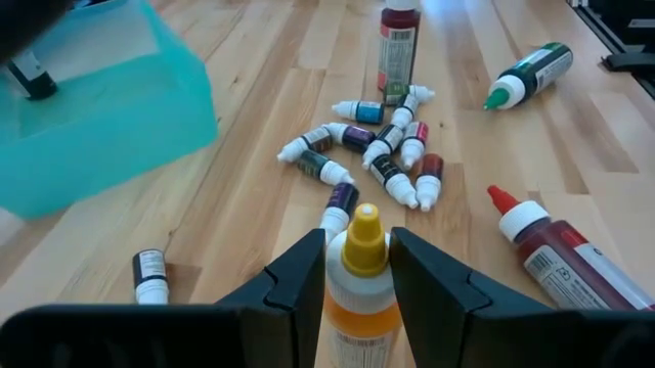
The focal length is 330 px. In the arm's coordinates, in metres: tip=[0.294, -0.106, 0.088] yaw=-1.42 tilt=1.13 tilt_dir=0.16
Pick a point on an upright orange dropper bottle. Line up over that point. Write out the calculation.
Upright orange dropper bottle: at (360, 296)
Spot straight below the gripper: (360, 244)
Offset right in the image ≈ 0.000 m
Offset up in the image ≈ -0.016 m
Image right, in the arm's axes = (cos(yaw), sin(yaw)) = (cos(-1.42), sin(-1.42)) = (0.150, -0.989)
Image up, in the arm's axes = (-sin(yaw), cos(yaw)) = (0.989, 0.150)
Move = offset right × image right + offset up × image up = 0.000 × (0.150, -0.989) + (-0.016) × (0.989, 0.150) = (-0.016, -0.002) m
Goal = tip + move = (0.294, -0.106) + (-0.016, -0.002) = (0.278, -0.108) m
Length of the move = √((-0.016)² + (-0.002)²) = 0.016 m
Lined up to begin with (within 0.02 m)? 0.016 < 0.02, so yes
